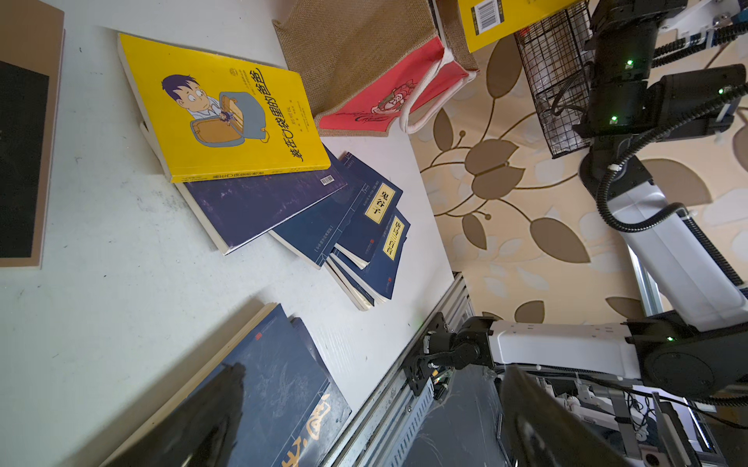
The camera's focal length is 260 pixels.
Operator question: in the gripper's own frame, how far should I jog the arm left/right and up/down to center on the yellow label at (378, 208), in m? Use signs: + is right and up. (0.01, -0.09)
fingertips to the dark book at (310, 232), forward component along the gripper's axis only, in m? 0.26
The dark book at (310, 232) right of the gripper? No
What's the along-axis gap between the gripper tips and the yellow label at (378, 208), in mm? 370
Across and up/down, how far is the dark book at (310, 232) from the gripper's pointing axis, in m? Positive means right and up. (-0.09, -0.08)
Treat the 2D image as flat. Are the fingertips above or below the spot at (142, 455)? Above
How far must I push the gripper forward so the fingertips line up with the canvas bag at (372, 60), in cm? 37
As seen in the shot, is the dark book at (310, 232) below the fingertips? No
